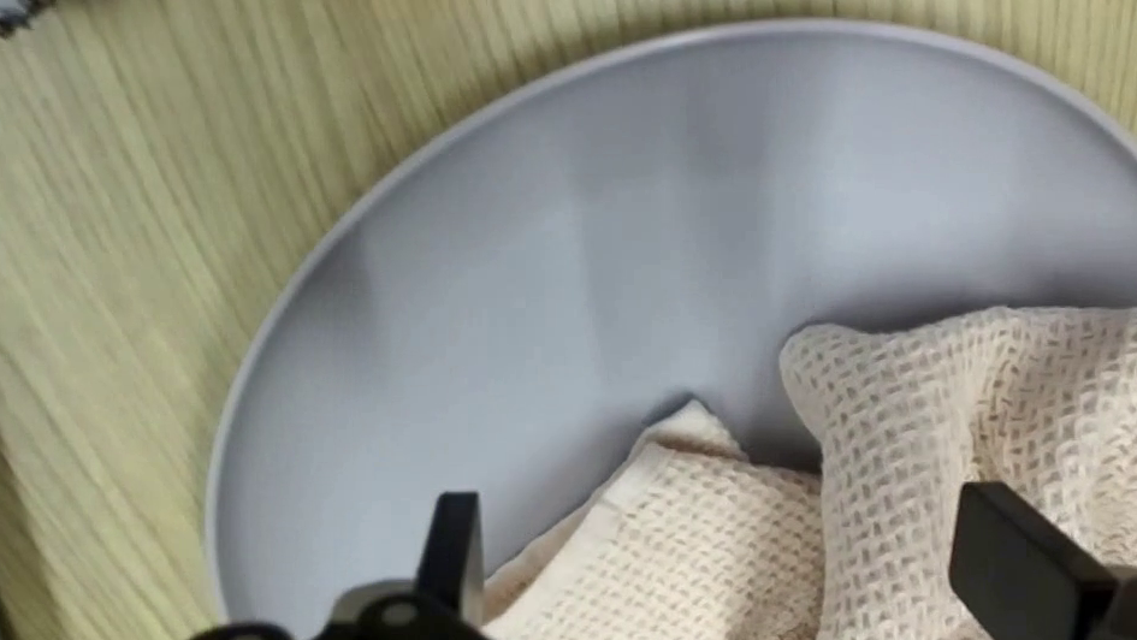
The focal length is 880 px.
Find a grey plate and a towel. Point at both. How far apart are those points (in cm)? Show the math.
Grey plate: pixel (771, 176), depth ~ 19.5 cm
Towel: pixel (734, 587), depth ~ 23.1 cm
Gap across the image ~ 9.8 cm
Depth gap = 23.1 - 19.5 = 3.6 cm
Distance = sqrt(gap across the image**2 + depth gap**2) = sqrt(9.8**2 + 3.6**2) = 10.4 cm
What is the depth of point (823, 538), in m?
0.206
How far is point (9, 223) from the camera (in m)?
0.184
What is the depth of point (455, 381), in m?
0.213
